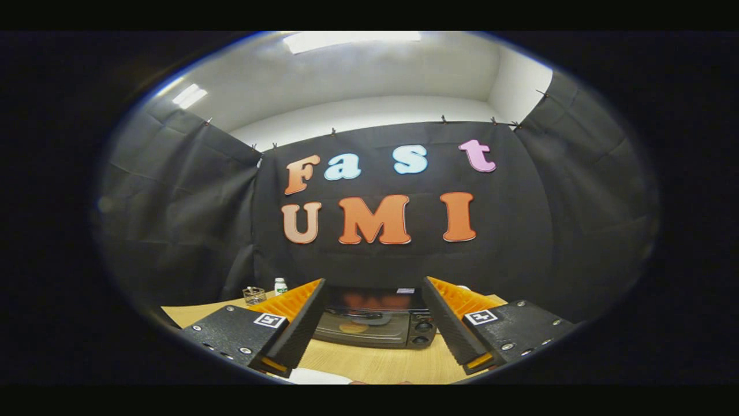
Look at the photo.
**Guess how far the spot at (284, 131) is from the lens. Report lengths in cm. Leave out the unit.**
215.8

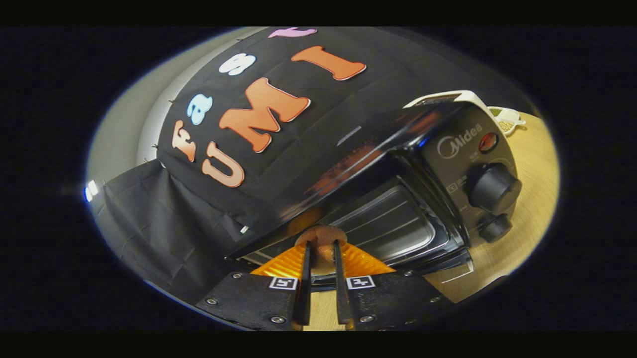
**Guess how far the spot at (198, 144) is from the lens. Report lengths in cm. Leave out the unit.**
73.5

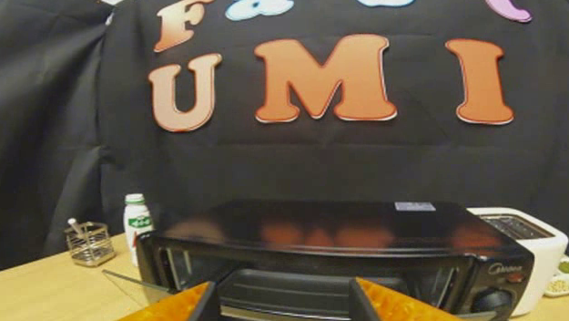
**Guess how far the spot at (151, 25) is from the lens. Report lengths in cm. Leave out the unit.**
97.4

